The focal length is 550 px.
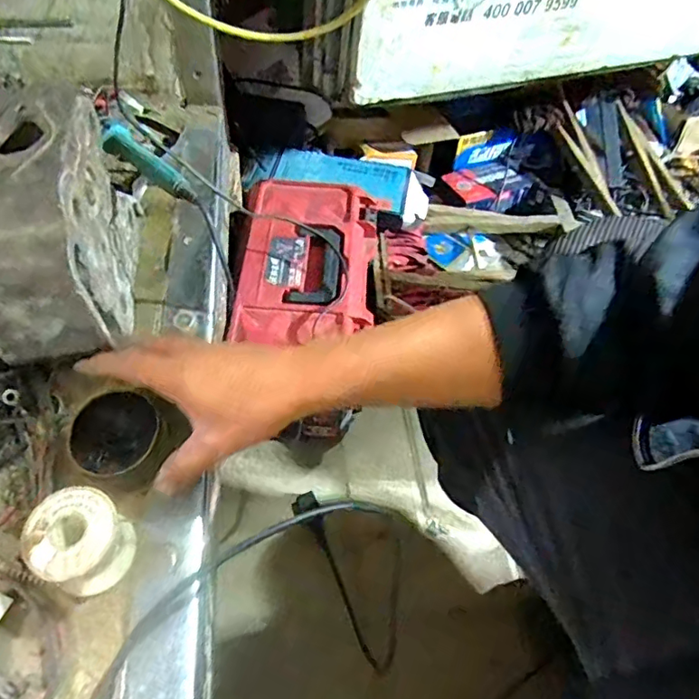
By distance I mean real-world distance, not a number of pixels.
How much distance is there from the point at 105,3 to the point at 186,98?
5.00 inches

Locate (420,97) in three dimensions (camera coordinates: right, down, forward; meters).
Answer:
(0.092, -0.327, 0.709)

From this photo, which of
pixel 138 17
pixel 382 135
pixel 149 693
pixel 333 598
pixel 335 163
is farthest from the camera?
pixel 382 135

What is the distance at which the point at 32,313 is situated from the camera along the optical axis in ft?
1.175

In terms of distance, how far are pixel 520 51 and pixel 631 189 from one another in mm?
533

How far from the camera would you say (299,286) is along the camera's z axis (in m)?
0.701

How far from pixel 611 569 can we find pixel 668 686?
6.8 cm

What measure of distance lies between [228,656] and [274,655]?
0.051 m

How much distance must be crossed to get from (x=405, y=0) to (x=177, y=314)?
1.374 ft

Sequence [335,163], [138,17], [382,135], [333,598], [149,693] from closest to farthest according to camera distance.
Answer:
[149,693], [138,17], [333,598], [335,163], [382,135]

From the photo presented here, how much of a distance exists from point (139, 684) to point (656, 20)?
3.156ft

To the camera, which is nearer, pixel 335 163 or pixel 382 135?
pixel 335 163

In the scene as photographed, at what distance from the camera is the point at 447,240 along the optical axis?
101.3cm

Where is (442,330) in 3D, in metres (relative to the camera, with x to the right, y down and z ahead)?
(0.058, -0.012, 0.348)

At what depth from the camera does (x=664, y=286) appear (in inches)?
11.43

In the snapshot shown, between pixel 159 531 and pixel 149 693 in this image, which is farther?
pixel 159 531

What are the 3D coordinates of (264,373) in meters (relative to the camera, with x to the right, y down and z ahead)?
(-0.054, 0.015, 0.351)

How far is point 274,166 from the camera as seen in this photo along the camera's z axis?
93.4cm

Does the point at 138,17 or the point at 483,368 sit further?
the point at 138,17

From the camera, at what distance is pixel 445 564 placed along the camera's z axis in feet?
2.243

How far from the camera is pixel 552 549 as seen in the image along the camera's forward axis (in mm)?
396

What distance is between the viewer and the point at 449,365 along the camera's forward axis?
344 mm

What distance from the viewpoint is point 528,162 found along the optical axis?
3.736 feet
